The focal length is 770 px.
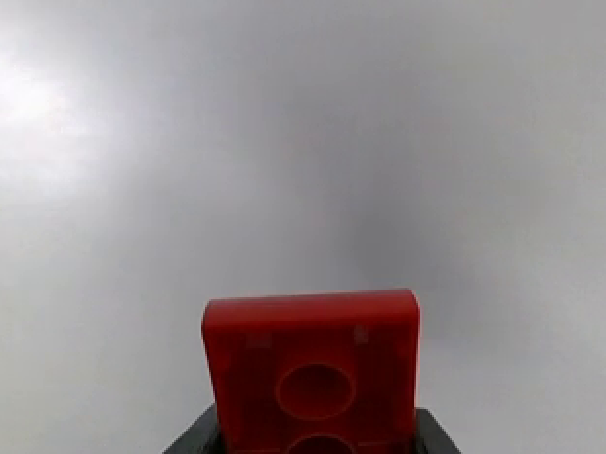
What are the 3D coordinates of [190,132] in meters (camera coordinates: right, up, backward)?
(-0.030, 0.025, -0.215)

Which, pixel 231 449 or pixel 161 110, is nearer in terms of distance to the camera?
pixel 231 449

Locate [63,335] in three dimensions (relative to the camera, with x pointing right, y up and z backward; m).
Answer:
(-0.071, -0.033, -0.230)

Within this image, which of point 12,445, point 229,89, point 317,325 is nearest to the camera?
point 317,325

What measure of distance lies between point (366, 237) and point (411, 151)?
0.028 m

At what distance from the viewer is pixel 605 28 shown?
216 millimetres

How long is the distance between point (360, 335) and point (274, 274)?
119mm

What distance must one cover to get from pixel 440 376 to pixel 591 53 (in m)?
0.109

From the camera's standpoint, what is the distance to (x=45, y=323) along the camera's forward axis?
0.229m

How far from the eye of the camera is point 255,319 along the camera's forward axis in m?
0.112

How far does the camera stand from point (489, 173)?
0.743 feet

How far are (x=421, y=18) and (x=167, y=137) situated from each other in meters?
0.075

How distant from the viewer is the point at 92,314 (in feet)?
0.751

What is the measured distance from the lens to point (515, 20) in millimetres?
213

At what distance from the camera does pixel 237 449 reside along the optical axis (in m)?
0.123

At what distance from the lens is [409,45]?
0.699ft

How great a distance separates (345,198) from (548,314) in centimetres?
7.9

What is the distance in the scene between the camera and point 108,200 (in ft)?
0.717

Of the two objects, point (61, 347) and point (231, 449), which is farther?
point (61, 347)

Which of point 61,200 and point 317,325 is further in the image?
point 61,200

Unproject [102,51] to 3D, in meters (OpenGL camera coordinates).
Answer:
(-0.051, 0.044, -0.206)

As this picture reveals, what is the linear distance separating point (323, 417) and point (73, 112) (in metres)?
0.127

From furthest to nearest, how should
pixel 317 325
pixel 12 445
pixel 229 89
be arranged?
1. pixel 12 445
2. pixel 229 89
3. pixel 317 325
